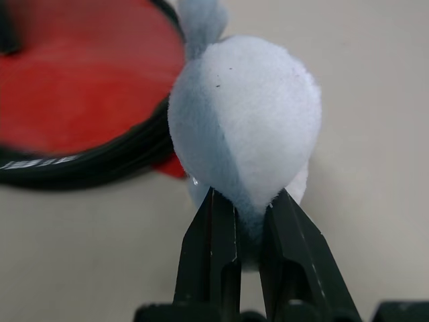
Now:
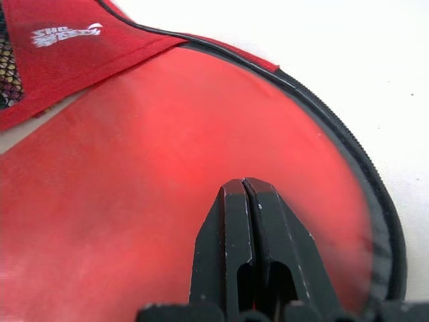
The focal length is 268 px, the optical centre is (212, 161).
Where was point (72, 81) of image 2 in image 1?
out of view
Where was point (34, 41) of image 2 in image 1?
out of view
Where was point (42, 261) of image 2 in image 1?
out of view
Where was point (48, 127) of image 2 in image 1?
out of view
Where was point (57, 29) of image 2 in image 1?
out of view
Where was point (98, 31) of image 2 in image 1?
out of view
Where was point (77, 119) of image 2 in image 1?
out of view
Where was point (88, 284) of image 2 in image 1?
out of view
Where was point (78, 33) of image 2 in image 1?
out of view
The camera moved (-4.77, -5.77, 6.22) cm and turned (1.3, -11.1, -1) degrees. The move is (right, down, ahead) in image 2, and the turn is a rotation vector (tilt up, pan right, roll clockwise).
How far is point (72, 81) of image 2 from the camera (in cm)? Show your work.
Same point in image 1: out of view, so can't triangulate
Estimated depth: about 13.2 cm
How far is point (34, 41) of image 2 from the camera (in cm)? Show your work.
Same point in image 1: out of view, so can't triangulate
Estimated depth: about 14.0 cm
